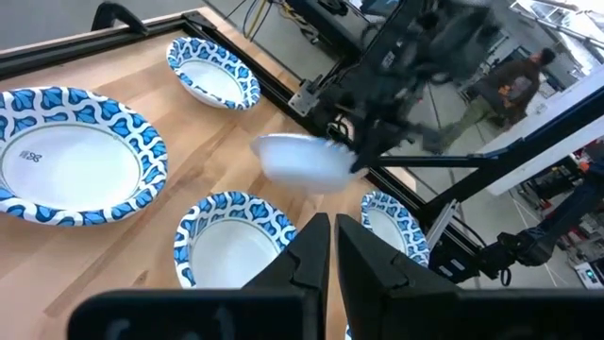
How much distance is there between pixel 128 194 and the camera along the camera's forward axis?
1.301 feet

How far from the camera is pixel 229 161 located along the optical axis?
54.7 centimetres

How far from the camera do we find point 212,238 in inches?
17.24

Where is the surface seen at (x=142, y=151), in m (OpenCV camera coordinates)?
(-0.231, -0.030, 0.434)

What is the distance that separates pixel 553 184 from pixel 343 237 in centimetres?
608.6

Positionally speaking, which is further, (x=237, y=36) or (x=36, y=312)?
(x=237, y=36)

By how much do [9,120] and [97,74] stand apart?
166 millimetres

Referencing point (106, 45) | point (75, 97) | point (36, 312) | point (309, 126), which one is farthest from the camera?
point (309, 126)

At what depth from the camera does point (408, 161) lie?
77.8 centimetres

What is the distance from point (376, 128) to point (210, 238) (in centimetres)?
27.5

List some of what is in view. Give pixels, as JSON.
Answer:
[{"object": "person", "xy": [528, 76]}]

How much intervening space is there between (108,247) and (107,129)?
0.602 feet

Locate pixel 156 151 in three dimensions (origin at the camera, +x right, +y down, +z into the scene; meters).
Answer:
(-0.211, -0.030, 0.433)

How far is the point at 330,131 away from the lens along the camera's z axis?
2.389 feet

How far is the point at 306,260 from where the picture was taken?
0.069m

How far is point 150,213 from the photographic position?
393mm

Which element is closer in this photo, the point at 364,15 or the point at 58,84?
the point at 58,84

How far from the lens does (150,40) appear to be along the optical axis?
2.026 feet
